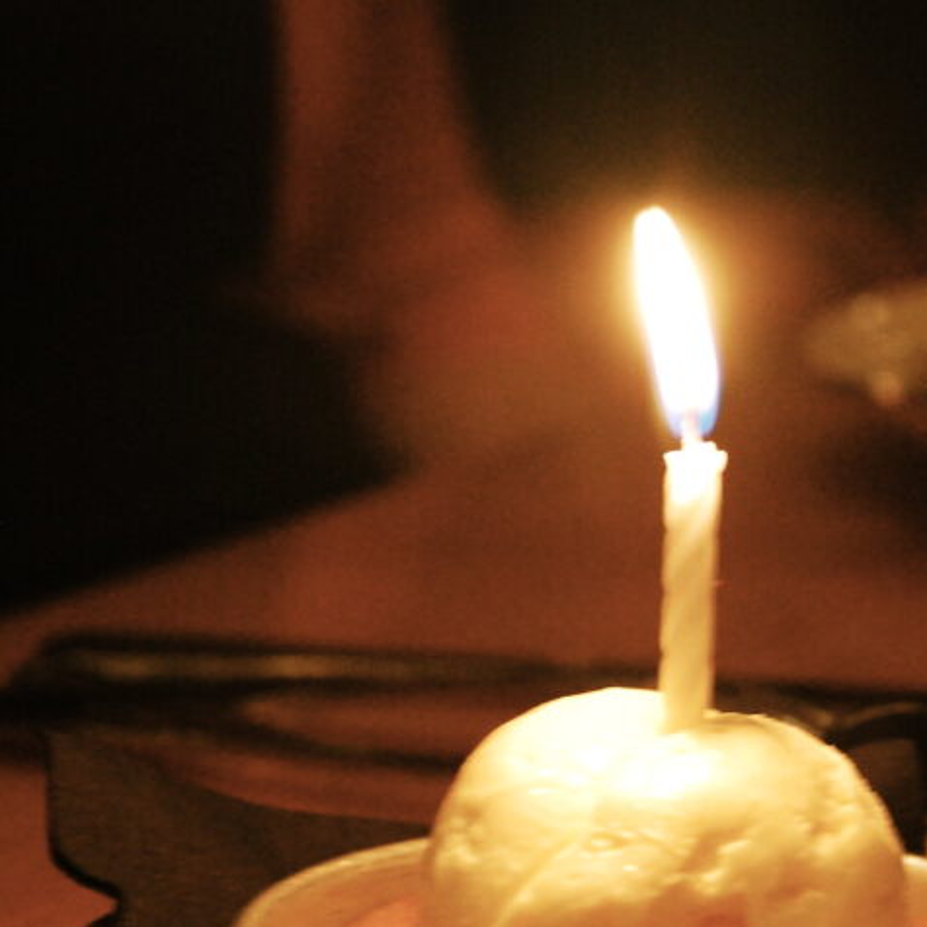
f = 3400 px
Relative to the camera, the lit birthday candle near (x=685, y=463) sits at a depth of 48 cm.
